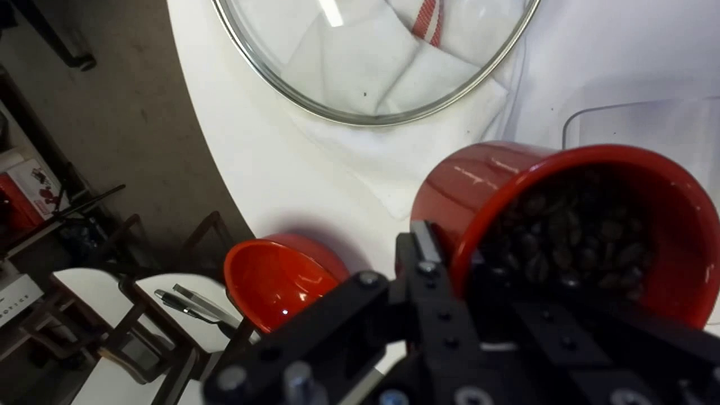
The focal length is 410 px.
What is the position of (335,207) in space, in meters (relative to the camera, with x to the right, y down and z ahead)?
(-0.025, 0.005, 0.422)

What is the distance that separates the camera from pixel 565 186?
0.17m

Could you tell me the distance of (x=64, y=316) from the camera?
5.885ft

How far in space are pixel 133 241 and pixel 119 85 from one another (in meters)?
1.06

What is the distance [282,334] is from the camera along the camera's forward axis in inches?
3.78

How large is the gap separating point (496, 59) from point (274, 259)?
1.054 ft

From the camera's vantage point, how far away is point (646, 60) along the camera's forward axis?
24.9 centimetres

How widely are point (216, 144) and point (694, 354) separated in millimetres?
439

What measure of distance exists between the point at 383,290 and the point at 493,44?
21.5cm

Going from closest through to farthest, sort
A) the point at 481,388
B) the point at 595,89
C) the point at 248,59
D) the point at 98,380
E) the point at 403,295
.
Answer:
the point at 481,388 → the point at 403,295 → the point at 595,89 → the point at 248,59 → the point at 98,380

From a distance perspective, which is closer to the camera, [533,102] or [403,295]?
[403,295]

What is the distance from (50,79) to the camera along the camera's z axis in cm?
191.1

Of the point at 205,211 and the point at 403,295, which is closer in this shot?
the point at 403,295

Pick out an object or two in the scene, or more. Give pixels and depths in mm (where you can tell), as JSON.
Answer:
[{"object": "white table", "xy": [253, 146], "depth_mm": 427}, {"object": "clear bowl", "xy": [636, 121]}]

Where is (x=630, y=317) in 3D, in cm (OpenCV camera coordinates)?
(7.0, 3.0, 10.7)

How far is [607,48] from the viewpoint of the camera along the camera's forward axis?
0.25 metres

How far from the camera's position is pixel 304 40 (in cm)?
32.9

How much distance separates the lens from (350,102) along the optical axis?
330 mm
